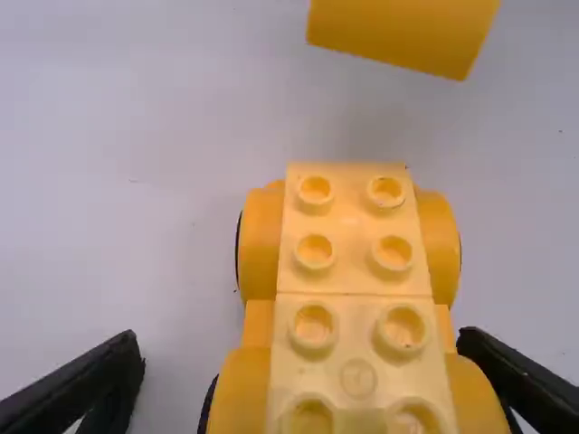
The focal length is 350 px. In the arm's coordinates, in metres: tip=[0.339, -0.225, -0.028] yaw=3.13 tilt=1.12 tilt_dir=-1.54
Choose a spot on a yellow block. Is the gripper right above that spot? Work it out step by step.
Yellow block: pixel (432, 36)
Spot straight below the gripper: (299, 348)
Offset right in the image ~ 0.033 m
Offset up in the image ~ 0.040 m
Image right, in the arm's axes = (cos(yaw), sin(yaw)) = (cos(3.13), sin(3.13)) = (-1.000, 0.012)
Image up, in the arm's axes = (-sin(yaw), cos(yaw)) = (-0.012, -1.000)
Move = offset right * image right + offset up * image up = 0.033 * (-1.000, 0.012) + 0.040 * (-0.012, -1.000) = (-0.033, -0.040) m
Target = tip + move = (0.339, -0.225) + (-0.033, -0.040) = (0.306, -0.265) m
Length of the move = sqrt((-0.033)**2 + (-0.040)**2) = 0.052 m
Lined up (within 0.02 m)? 0.052 >= 0.02, so no
